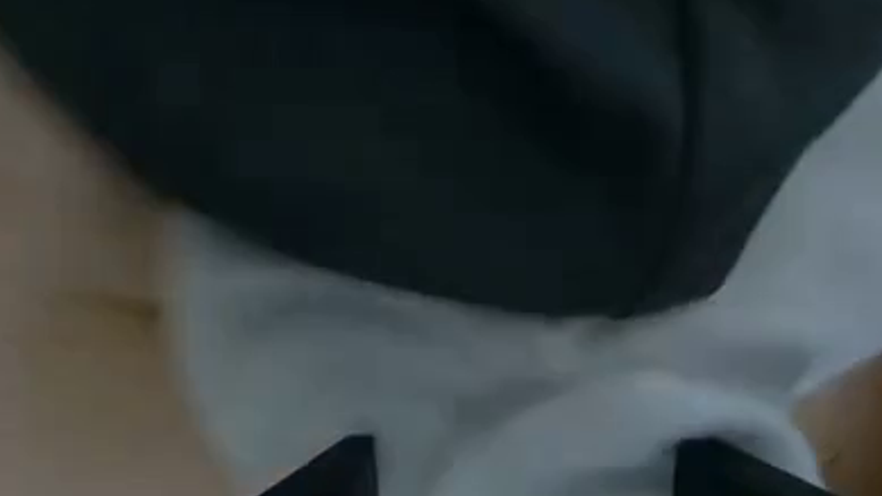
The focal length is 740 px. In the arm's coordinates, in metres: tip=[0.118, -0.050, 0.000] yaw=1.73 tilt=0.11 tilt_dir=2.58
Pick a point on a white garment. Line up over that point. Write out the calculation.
White garment: pixel (567, 488)
Going straight down, the gripper lands at: (528, 451)
Error right in the image ≈ 0.006 m
Error up in the image ≈ -0.007 m
Image right, in the arm's axes = (cos(yaw), sin(yaw)) = (cos(1.73), sin(1.73)) = (-0.159, 0.987)
Image up, in the arm's axes = (-sin(yaw), cos(yaw)) = (-0.987, -0.159)
Move = error right × image right + error up × image up = 0.006 × (-0.159, 0.987) + (-0.007) × (-0.987, -0.159) = (0.006, 0.007) m
Target = tip + move = (0.118, -0.050) + (0.006, 0.007) = (0.124, -0.043) m
Length of the move = √(0.006² + 0.007²) = 0.009 m
Lined up already (within 0.02 m)? 0.009 < 0.02, so yes
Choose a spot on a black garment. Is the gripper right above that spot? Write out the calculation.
Black garment: pixel (454, 80)
Going straight down, the gripper lands at: (528, 451)
Error right in the image ≈ -0.012 m
Error up in the image ≈ 0.054 m
Image right, in the arm's axes = (cos(yaw), sin(yaw)) = (cos(1.73), sin(1.73)) = (-0.159, 0.987)
Image up, in the arm's axes = (-sin(yaw), cos(yaw)) = (-0.987, -0.159)
Move = error right × image right + error up × image up = -0.012 × (-0.159, 0.987) + 0.054 × (-0.987, -0.159) = (-0.051, -0.020) m
Target = tip + move = (0.118, -0.050) + (-0.051, -0.020) = (0.067, -0.070) m
Length of the move = √((-0.051)² + (-0.020)²) = 0.055 m
Lined up (within 0.02 m)? 0.055 ≥ 0.02, so no
